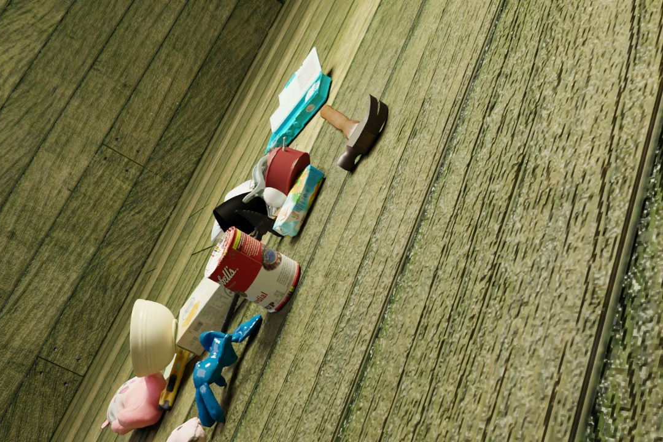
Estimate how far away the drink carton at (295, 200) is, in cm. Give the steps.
Edge pixels: (314, 166), (282, 235)
Actual span across the line of sight ≈ 12.8 cm
Span in the image = √((314 - 282)² + (235 - 166)²) = 76 px
Focal length ≈ 560 px
Depth = focal length · actual span / span in the image = 560 · 12.8 / 76 = 94.3 cm
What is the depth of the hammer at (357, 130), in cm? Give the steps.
Edge pixels: (326, 104), (349, 171)
Actual span across the line of sight ≈ 12.2 cm
Span in the image = √((349 - 326)² + (171 - 104)²) = 71 px
Depth = focal length · actual span / span in the image = 560 · 12.2 / 71 = 96.2 cm
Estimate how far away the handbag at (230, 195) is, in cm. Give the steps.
Edge pixels: (253, 179), (210, 239)
Actual span across the line of sight ≈ 17.2 cm
Span in the image = √((253 - 210)² + (239 - 179)²) = 74 px
Depth = focal length · actual span / span in the image = 560 · 17.2 / 74 = 130.2 cm
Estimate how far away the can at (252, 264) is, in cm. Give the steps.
Edge pixels: (213, 249), (293, 292)
Actual span across the line of sight ≈ 13.6 cm
Span in the image = √((293 - 213)² + (292 - 249)²) = 91 px
Depth = focal length · actual span / span in the image = 560 · 13.6 / 91 = 83.7 cm
